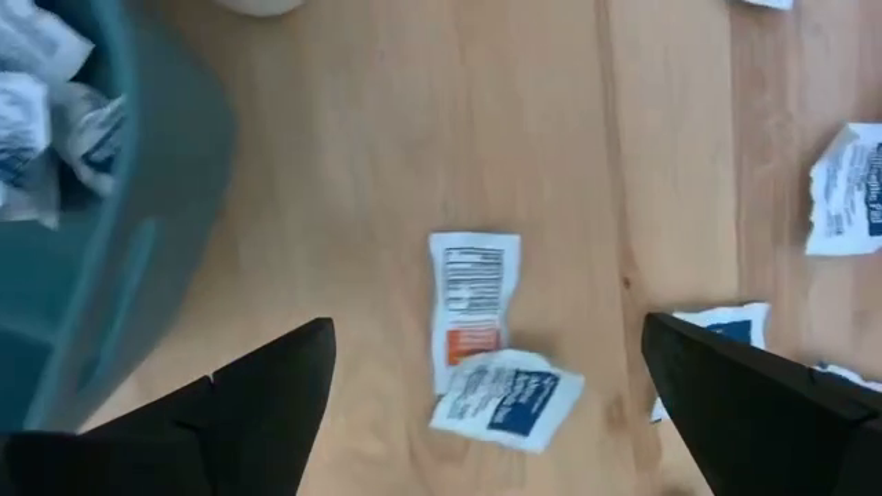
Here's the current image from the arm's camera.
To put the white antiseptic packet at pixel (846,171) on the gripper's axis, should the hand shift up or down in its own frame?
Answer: up
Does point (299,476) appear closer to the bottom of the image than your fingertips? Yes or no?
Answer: Yes.
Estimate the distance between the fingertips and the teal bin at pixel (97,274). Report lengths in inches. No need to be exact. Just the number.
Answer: 3
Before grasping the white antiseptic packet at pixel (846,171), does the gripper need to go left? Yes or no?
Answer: No.
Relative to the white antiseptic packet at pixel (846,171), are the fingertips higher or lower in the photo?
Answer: Lower.
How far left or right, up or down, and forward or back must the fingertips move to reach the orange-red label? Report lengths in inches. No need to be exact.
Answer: left 0 / down 1 / forward 2
